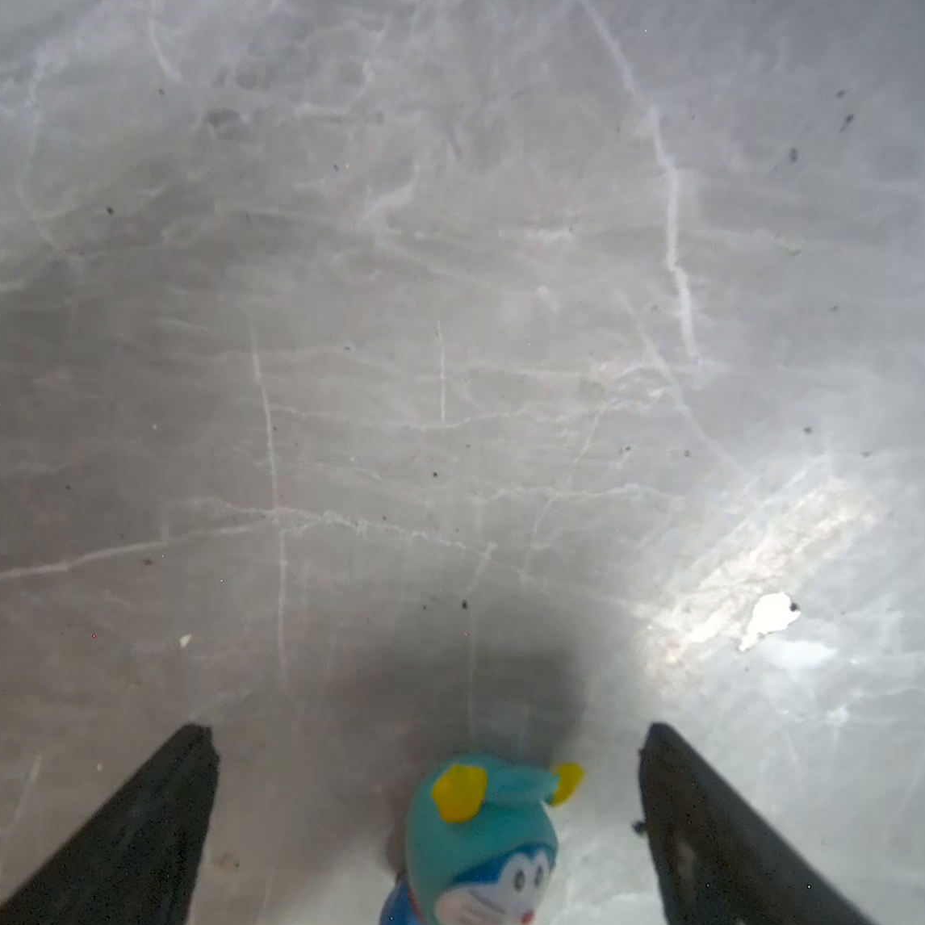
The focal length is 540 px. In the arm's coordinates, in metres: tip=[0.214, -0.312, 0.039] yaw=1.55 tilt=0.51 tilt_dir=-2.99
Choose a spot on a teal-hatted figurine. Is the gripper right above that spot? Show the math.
Teal-hatted figurine: at (481, 844)
Going straight down, the gripper lands at: (440, 694)
Gap right in the image ≈ 0.008 m
Gap up in the image ≈ -0.013 m
Image right, in the arm's axes = (cos(yaw), sin(yaw)) = (cos(1.55), sin(1.55)) = (0.021, 1.000)
Image up, in the arm's axes = (-sin(yaw), cos(yaw)) = (-1.000, 0.021)
Move = gap right × image right + gap up × image up = 0.008 × (0.021, 1.000) + (-0.013) × (-1.000, 0.021) = (0.013, 0.008) m
New position = tip + move = (0.214, -0.312) + (0.013, 0.008) = (0.227, -0.304) m
Length of the move = √(0.013² + 0.008²) = 0.015 m
Lined up (within 0.02 m)? 0.015 < 0.02, so yes
